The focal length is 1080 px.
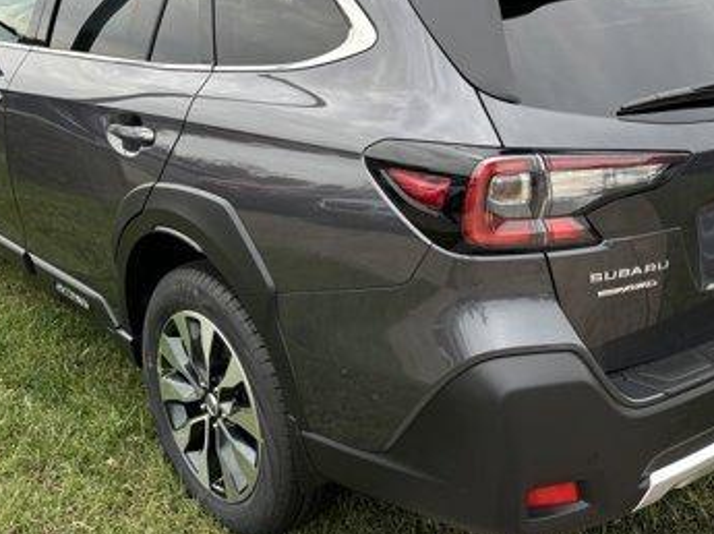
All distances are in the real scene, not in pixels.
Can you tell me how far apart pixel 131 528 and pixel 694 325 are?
5.53 ft

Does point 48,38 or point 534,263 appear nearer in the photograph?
point 534,263

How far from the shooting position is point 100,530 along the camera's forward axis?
3.16 m

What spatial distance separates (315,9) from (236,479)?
1281mm

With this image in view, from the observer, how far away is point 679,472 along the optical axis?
7.82 ft

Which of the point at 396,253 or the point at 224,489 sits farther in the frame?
the point at 224,489

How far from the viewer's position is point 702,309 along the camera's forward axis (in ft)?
8.03

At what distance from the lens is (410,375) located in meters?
2.28

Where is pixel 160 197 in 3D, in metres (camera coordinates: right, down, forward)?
(-0.52, -0.19, 2.93)

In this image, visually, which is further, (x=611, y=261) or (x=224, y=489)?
(x=224, y=489)

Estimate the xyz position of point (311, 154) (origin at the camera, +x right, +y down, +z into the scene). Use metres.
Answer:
(-0.10, -0.26, 2.48)

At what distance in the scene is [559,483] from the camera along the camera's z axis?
2242 millimetres

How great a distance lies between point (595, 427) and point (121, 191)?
1.58 m

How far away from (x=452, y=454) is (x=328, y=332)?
0.41 m

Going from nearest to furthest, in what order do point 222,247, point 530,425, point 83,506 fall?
point 530,425, point 222,247, point 83,506

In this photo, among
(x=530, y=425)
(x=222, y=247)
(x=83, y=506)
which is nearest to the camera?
(x=530, y=425)

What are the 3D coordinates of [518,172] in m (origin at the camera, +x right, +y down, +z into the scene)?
(0.33, -0.19, 2.16)

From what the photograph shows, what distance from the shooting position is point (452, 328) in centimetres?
221

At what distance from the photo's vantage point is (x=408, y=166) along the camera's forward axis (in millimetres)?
2274

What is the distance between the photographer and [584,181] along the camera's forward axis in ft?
7.19

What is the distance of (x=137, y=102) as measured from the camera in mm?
3053

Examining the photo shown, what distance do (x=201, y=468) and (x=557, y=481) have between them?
1283 mm

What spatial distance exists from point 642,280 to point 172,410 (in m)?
1.57
